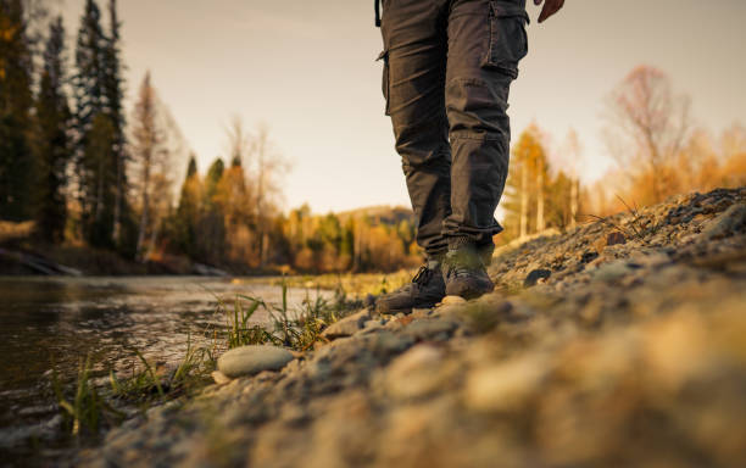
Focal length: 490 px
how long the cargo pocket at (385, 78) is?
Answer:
That's around 0.6 feet.
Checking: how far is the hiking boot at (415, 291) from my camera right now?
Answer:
Somewhere near 4.2 feet.
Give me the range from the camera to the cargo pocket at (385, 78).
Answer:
Approximately 4.6 feet.
